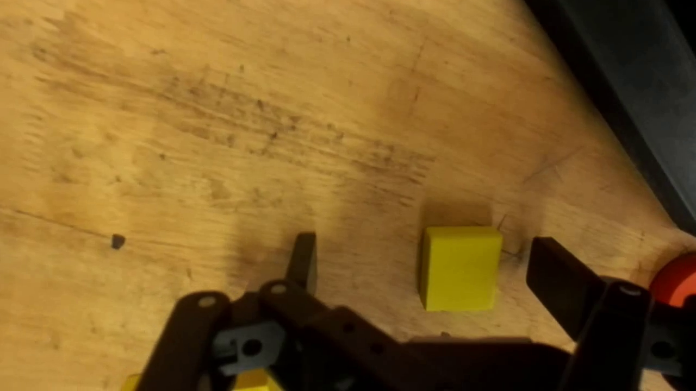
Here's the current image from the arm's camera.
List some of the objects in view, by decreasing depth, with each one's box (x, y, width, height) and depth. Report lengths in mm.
yellow block: [420, 226, 82, 85]; 151 mm
black plastic box: [525, 0, 171, 235]; 124 mm

